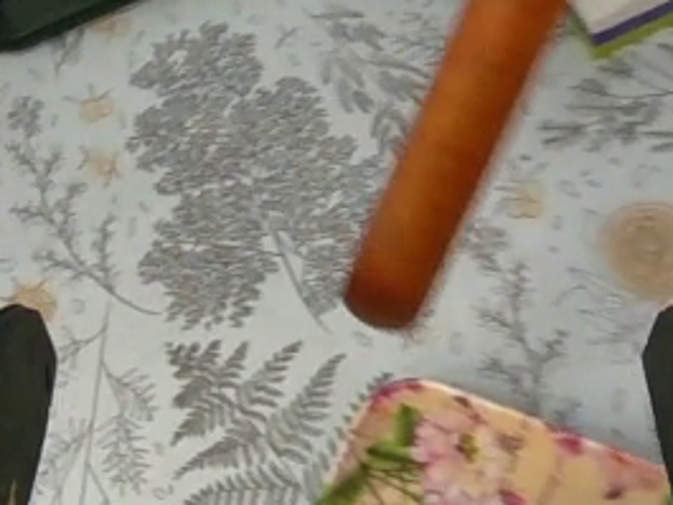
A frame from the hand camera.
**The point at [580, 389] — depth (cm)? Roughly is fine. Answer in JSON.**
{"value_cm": 40}

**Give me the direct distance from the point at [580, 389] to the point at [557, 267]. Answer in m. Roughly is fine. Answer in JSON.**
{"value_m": 0.05}

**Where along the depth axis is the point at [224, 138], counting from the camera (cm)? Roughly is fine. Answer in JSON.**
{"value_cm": 47}

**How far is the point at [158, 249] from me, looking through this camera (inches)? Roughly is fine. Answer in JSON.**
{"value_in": 18}

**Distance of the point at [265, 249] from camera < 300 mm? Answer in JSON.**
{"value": false}

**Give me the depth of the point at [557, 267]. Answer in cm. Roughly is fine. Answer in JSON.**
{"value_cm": 42}

